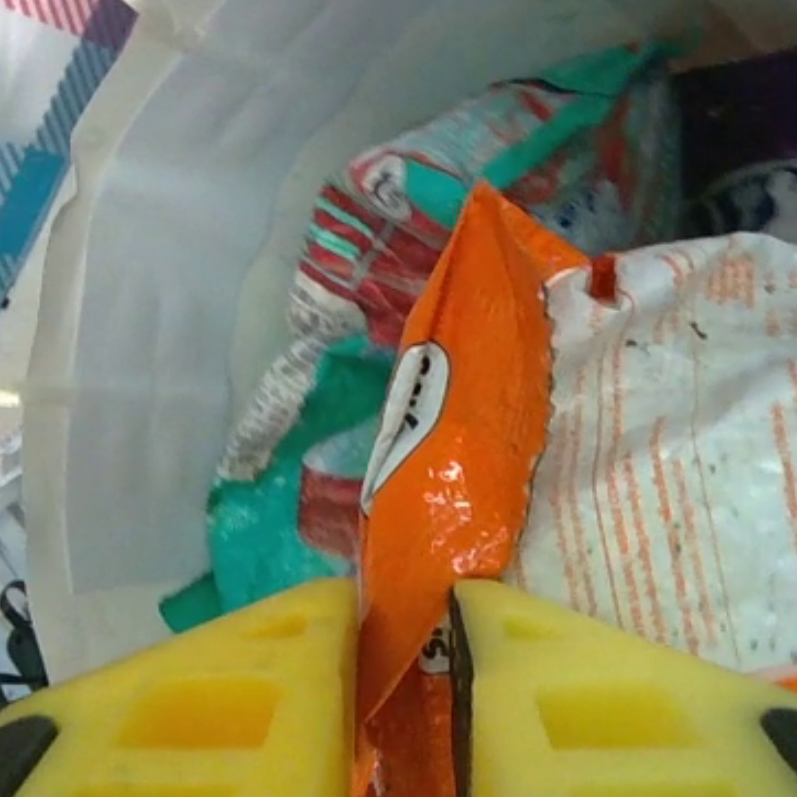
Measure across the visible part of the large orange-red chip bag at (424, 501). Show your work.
Actual size ≈ 1.8 cm
Edge pixels: (363, 487), (521, 525)
Size in pixels = √((521 - 363)² + (525 - 487)²) = 163 px
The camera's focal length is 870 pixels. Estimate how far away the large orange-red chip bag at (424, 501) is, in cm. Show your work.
Depth = focal length × actual size / size in pixels = 870 × 1.8 / 163 = 9.6 cm
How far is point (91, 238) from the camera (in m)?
0.165
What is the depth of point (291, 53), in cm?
16.6
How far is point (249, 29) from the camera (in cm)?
15.7
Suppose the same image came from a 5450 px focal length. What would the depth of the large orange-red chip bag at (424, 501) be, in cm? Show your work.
Depth = focal length × actual size / size in pixels = 5450 × 1.8 / 163 = 60.2 cm
